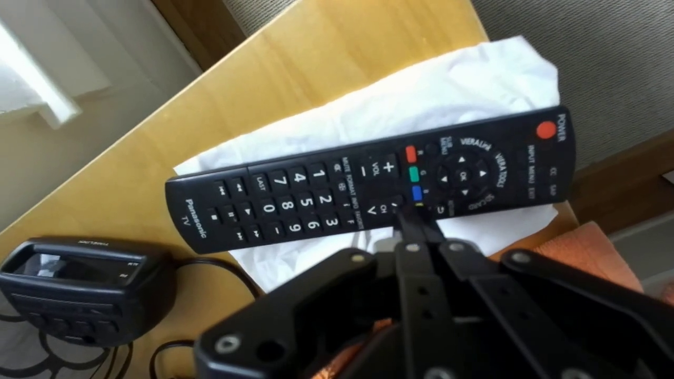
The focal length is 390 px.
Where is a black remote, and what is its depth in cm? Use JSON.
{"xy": [492, 165], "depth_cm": 18.6}
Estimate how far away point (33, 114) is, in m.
0.55
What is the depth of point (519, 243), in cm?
21.9
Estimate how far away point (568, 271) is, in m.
0.11
